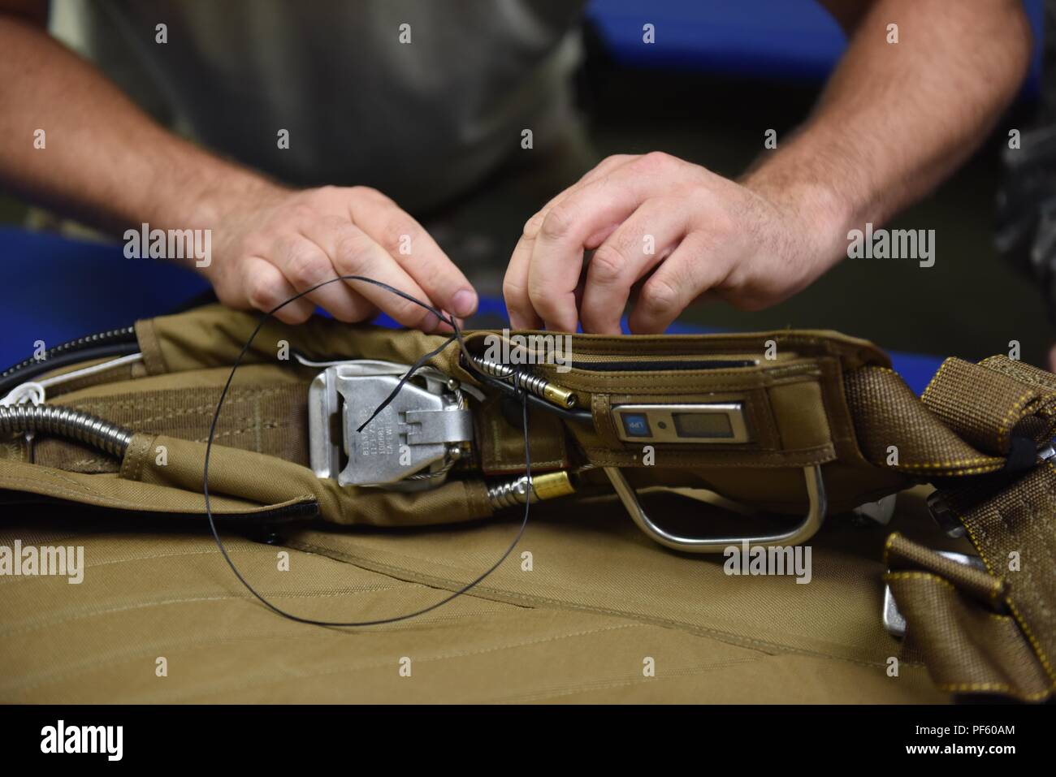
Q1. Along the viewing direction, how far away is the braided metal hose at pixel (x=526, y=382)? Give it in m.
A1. 0.577 m

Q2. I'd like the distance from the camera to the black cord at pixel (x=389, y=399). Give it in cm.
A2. 59.4 cm

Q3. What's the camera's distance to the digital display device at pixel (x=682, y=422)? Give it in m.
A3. 0.559 m

